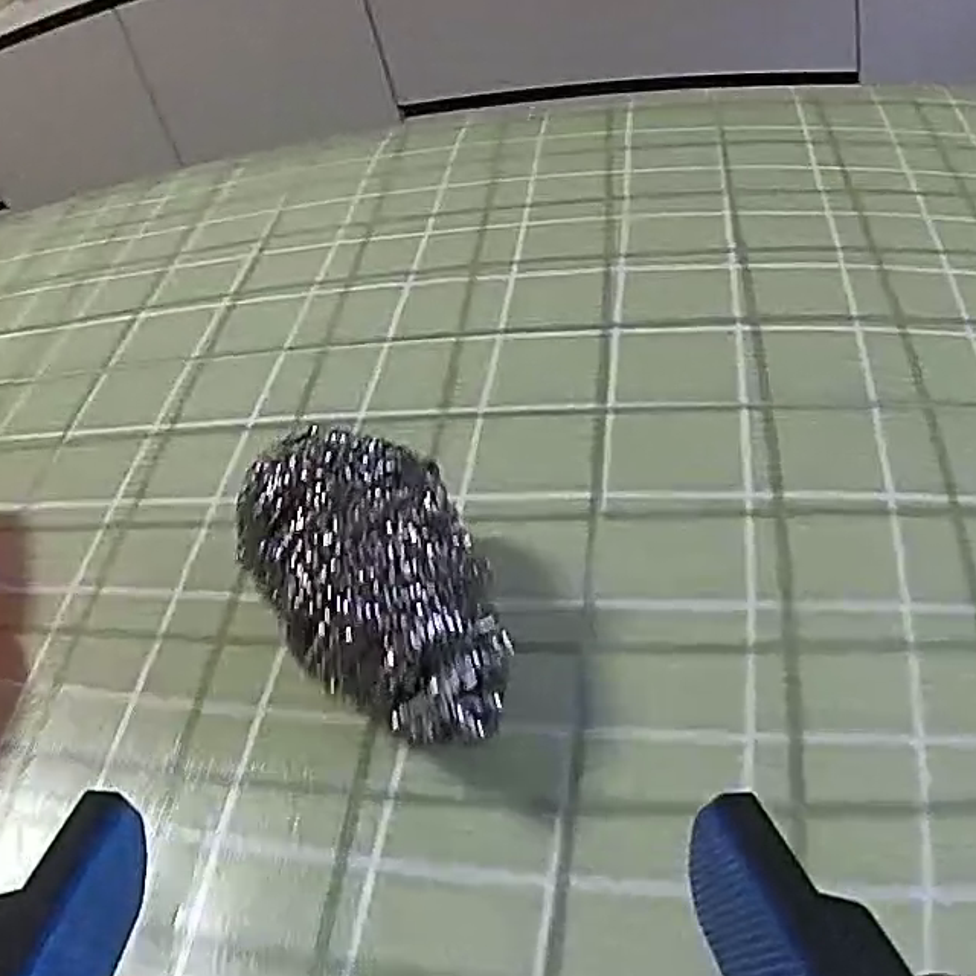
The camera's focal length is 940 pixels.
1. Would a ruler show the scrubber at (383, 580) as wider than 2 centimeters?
yes
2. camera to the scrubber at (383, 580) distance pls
18.0 centimeters, roughly.
